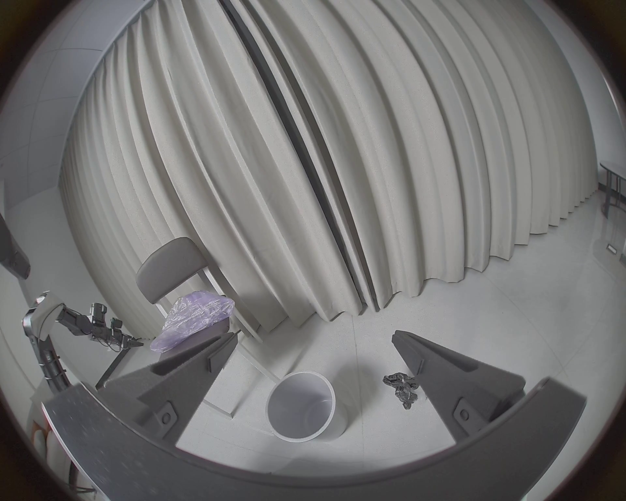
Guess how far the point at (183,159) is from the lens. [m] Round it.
0.66

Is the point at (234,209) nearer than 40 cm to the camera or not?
Nope

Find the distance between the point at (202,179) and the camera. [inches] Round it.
29

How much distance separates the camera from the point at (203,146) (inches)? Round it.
24

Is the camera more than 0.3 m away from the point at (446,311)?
Yep

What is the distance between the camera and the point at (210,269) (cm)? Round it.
82

